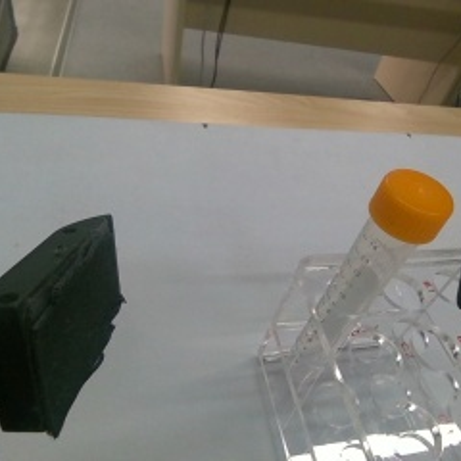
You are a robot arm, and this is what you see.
Can I get the width of the orange cap at 412,202 in centimeters? Leave out the unit.

2.0

